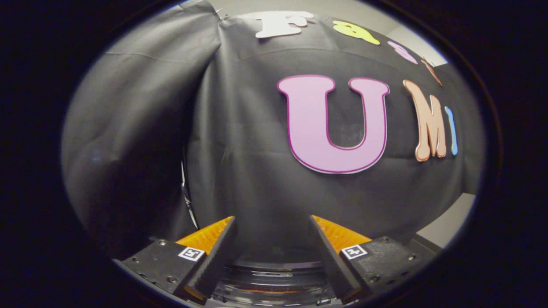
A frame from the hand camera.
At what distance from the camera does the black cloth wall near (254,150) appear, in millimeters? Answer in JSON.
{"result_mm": 366}
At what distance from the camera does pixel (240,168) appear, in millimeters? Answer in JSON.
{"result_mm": 364}
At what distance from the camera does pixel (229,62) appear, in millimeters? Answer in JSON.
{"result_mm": 344}
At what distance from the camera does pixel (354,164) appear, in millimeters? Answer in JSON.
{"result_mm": 324}
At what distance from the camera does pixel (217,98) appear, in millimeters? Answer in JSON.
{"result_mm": 327}
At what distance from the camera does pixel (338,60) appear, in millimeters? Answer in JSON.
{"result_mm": 304}
